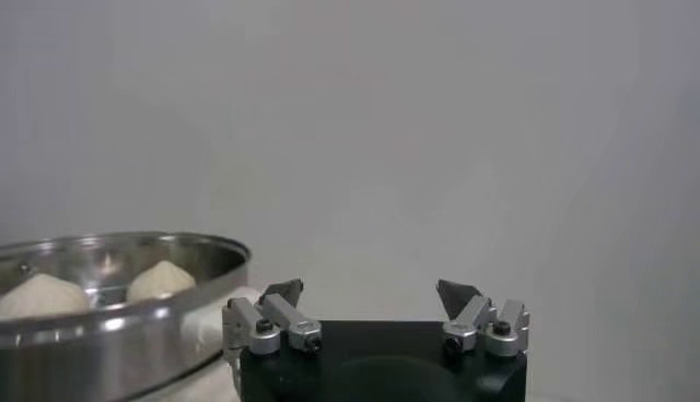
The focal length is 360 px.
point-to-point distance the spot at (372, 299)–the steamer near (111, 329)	15.5 in
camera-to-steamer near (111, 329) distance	9.6 in
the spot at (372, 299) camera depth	22.7 in
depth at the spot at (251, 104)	24.1 in
